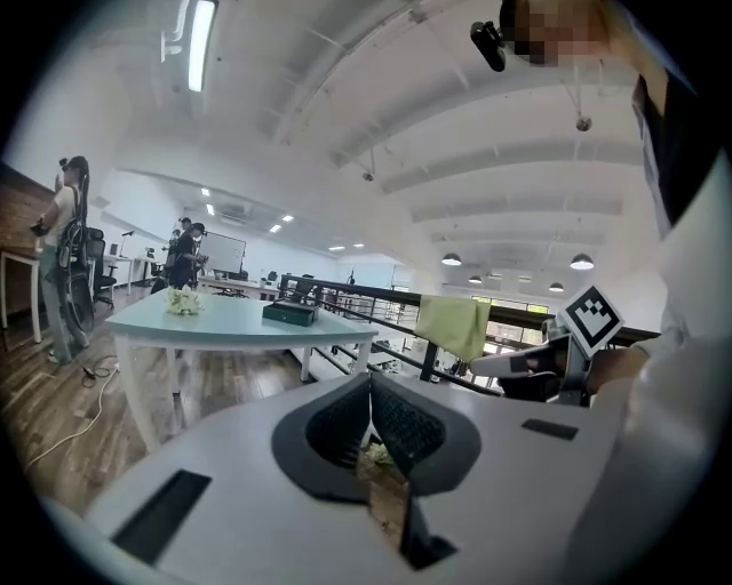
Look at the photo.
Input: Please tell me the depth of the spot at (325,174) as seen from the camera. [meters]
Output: 3.15 meters.
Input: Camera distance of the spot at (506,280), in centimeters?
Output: 516 centimeters.
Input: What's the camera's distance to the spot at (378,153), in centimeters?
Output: 287 centimeters.
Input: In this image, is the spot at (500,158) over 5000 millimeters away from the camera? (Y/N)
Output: N.
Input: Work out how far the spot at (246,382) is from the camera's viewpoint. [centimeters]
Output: 122 centimeters.
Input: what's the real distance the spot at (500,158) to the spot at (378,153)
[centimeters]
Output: 227 centimeters.
